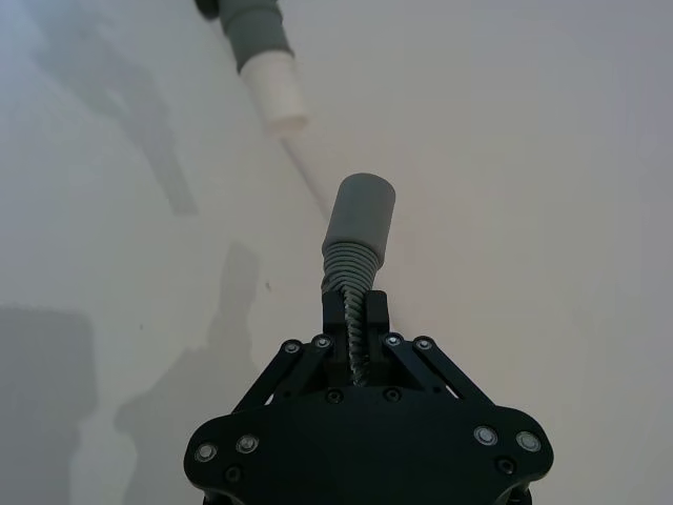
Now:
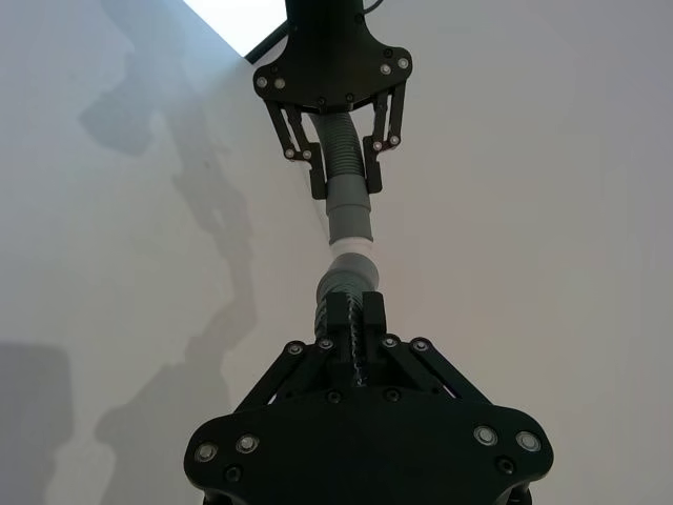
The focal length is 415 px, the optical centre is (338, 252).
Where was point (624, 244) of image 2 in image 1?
[588, 51]
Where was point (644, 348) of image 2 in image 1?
[613, 162]
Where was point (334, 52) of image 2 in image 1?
out of view
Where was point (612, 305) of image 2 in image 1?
[579, 123]
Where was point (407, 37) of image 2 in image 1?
out of view
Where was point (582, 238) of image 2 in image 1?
[541, 53]
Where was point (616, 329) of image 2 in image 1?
[584, 149]
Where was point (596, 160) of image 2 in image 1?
out of view
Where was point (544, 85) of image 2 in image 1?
out of view
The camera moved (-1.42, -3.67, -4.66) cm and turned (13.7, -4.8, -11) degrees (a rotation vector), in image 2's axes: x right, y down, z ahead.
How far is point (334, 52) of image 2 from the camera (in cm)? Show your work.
Same point in image 1: out of view, so can't triangulate
Estimated depth ≈ 21.3 cm
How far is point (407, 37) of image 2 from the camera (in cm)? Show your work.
Same point in image 1: out of view, so can't triangulate
Estimated depth ≈ 63.2 cm
